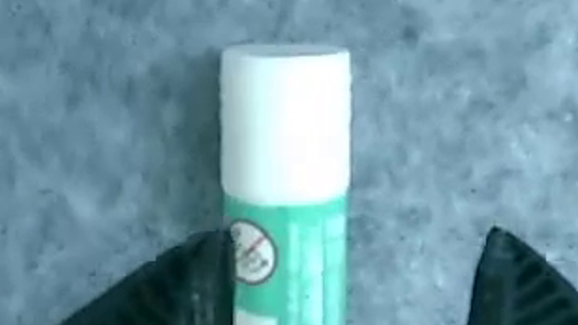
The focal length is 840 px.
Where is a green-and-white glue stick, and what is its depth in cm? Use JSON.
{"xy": [286, 267], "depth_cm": 12.2}
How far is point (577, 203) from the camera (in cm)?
14.4
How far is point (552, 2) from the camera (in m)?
0.138
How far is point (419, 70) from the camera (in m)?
0.139
